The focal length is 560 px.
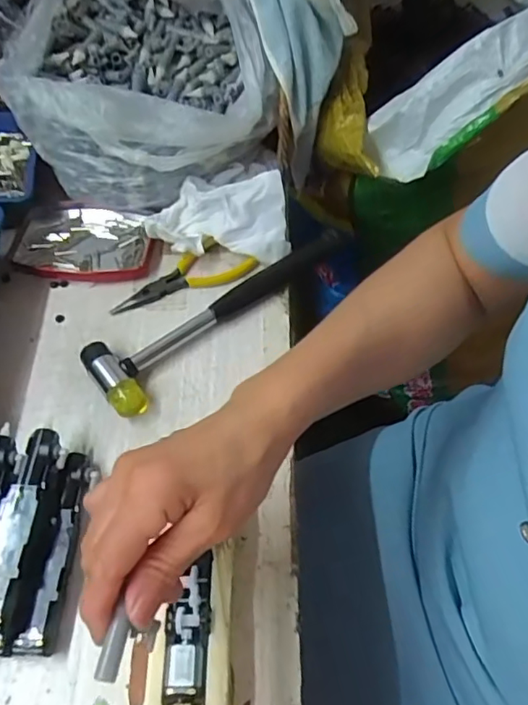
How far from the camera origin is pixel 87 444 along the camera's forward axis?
397mm

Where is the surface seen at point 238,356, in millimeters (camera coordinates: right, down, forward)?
(-20, 3, 435)

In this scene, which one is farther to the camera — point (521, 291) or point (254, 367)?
point (254, 367)

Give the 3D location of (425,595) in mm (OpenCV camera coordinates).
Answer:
(119, 179, 418)

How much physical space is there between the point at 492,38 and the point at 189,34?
0.880ft

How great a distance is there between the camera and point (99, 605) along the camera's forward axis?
23.4 cm

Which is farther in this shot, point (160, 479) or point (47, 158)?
point (47, 158)

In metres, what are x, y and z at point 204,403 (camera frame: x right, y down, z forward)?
(-0.044, 0.038, 0.417)

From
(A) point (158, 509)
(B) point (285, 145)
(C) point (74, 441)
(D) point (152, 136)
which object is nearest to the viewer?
(A) point (158, 509)

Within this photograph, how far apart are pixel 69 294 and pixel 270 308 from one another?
0.17 meters

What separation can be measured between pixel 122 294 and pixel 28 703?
0.950 ft

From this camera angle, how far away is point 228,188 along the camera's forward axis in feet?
1.52

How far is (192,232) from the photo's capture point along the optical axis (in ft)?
1.56

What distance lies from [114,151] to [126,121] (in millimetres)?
30

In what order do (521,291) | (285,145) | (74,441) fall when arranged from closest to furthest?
(521,291)
(74,441)
(285,145)

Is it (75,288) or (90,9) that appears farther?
(90,9)

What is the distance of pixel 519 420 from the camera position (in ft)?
0.90

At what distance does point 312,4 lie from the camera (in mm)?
456

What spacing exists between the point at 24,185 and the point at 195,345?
9.04 inches

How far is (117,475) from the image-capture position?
249 millimetres

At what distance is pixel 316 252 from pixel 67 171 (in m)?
0.23

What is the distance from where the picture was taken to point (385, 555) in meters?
0.45

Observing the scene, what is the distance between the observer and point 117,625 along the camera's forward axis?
0.24m
